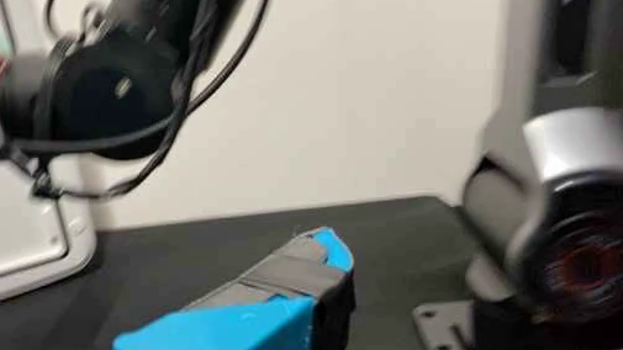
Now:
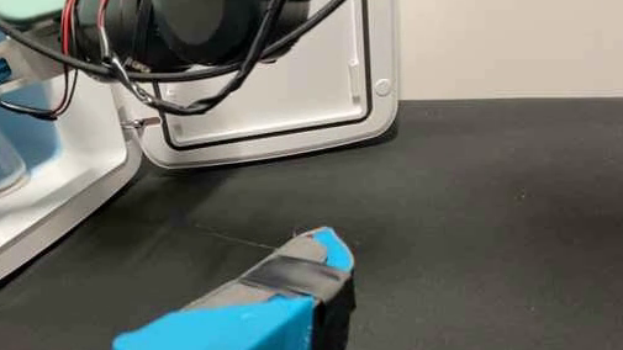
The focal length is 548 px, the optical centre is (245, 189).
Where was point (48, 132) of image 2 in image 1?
out of view
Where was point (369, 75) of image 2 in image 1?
[62, 218]
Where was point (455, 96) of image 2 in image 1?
[158, 221]
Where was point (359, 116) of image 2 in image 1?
[58, 254]
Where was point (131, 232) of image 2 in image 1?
out of view
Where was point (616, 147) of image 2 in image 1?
[257, 255]
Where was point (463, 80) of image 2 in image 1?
[161, 208]
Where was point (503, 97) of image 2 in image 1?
[194, 219]
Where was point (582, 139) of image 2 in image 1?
[237, 252]
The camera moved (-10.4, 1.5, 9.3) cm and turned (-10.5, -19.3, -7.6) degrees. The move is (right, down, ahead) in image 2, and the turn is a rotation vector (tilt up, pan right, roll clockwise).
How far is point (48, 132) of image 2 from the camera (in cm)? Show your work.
Match in image 1: out of view, so can't triangulate
Estimated depth ≈ 57.2 cm
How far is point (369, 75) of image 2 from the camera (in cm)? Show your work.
Match in image 1: (62, 218)
Lens distortion: small
Corrected for the turn = (62, 218) rotated by (10.5, 19.3, 7.6) degrees = (257, 106)
Parallax in x = 257 − 369 = -112 px
Pixels from centre = 257 − 245 = 12 px
Depth = (focal length × move right − pixels from centre × move ahead) / parallax = (548 × (-10.4) − 12 × 9.3) / (-112) = (-5699.2 − 111.6) / (-112) = -5810.8 / (-112) = 51.9 cm
